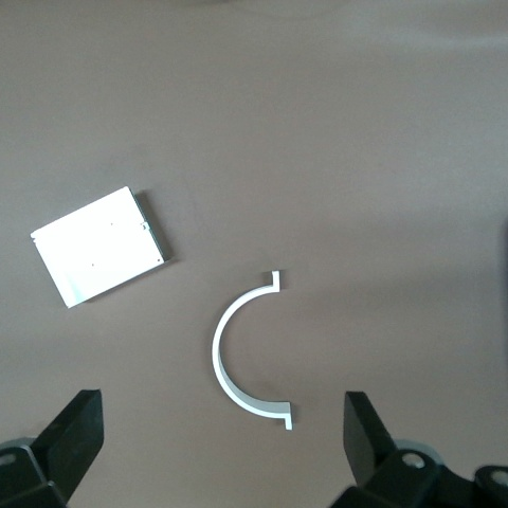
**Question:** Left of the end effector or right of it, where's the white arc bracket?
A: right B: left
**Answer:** A

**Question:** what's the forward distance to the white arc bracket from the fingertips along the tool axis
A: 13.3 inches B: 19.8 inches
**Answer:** A

